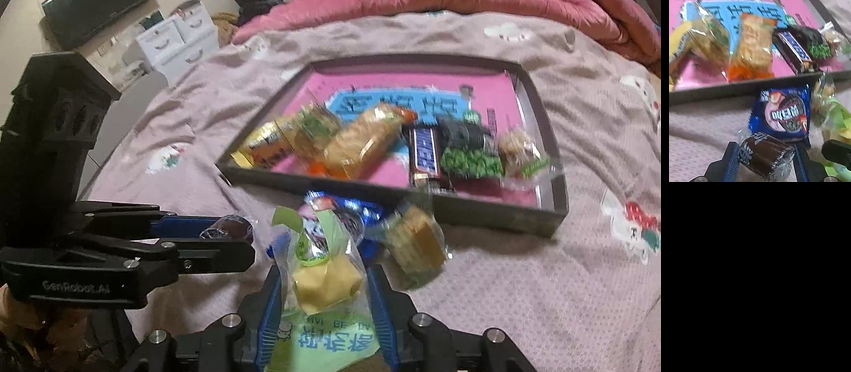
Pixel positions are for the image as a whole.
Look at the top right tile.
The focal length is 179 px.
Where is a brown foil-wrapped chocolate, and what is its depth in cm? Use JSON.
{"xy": [767, 158], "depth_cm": 10.3}
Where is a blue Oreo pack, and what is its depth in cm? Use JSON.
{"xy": [784, 116], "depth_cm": 17.0}
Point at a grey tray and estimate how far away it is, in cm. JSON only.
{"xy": [713, 94], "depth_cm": 15.5}
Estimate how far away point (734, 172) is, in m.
0.10
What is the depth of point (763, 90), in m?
0.17
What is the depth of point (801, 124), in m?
0.18
